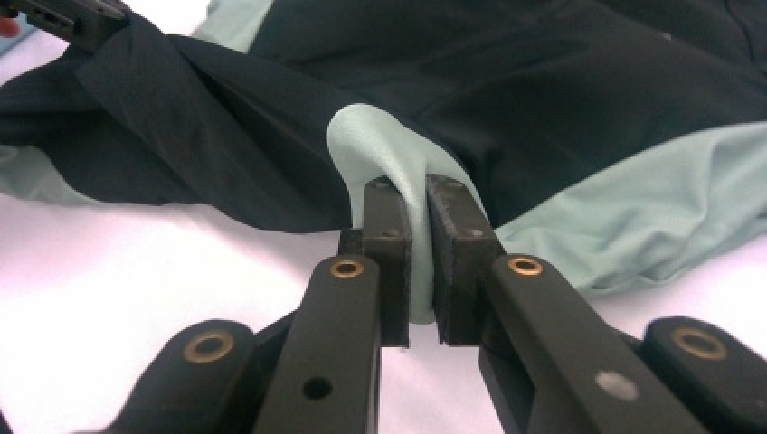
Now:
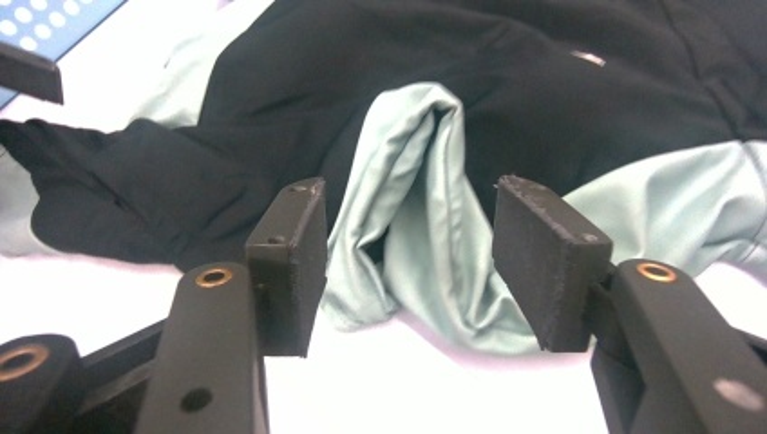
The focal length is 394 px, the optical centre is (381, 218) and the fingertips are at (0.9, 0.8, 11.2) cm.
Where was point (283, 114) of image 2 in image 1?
[335, 66]
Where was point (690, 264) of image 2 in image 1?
[741, 232]
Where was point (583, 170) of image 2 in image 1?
[648, 136]
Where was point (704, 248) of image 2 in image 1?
[757, 219]
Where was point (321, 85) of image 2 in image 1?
[377, 41]
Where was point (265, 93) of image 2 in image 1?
[319, 41]
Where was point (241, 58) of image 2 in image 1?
[299, 3]
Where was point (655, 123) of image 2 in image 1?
[719, 97]
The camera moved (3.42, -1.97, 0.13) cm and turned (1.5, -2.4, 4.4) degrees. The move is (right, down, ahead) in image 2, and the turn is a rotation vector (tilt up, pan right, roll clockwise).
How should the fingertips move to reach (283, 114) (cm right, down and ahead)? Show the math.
Same point in image 1: (335, 66)
Lens distortion: small
With the camera's turn undone = (335, 66) rotated by (-1.5, 2.4, -4.4) degrees = (341, 82)
Disparity in x = 341 - 283 = 58 px
Pixels from centre = 341 - 381 = -40 px
Depth = (focal length * move right - pixels from centre * move ahead) / disparity = (394 * 3.42 - (-40) * 0.13) / 58 = (1347.48 - (-5.2)) / 58 = 1352.68 / 58 = 23.3 cm
Right of the camera = (x - centre x) * depth / focal length = (283 - 381) * 23.3 / 394 = -5.8 cm
Down from the camera = (y - centre y) * depth / focal length = (114 - 218) * 23.3 / 394 = -6.2 cm
From the fingertips = (right, down, depth) - fingertips = (-5.8, -6.2, 23.3) - (0.9, 0.8, 11.2) = (-6.7, -7.0, 12.1) cm
Between the fingers? no
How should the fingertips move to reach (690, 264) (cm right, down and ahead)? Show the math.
Same point in image 1: (741, 232)
Lens distortion: small
With the camera's turn undone = (741, 232) rotated by (-1.5, 2.4, -4.4) degrees = (773, 214)
Disparity in x = 773 - 690 = 83 px
Pixels from centre = 773 - 381 = 392 px
Depth = (focal length * move right - pixels from centre * move ahead) / disparity = (394 * 3.42 - 392 * 0.13) / 83 = (1347.48 - 50.96) / 83 = 1296.52 / 83 = 15.6 cm
Right of the camera = (x - centre x) * depth / focal length = (690 - 381) * 15.6 / 394 = 12.2 cm
Down from the camera = (y - centre y) * depth / focal length = (264 - 218) * 15.6 / 394 = 1.8 cm
From the fingertips = (right, down, depth) - fingertips = (12.2, 1.8, 15.6) - (0.9, 0.8, 11.2) = (11.3, 1.0, 4.4) cm
Between the fingers? no
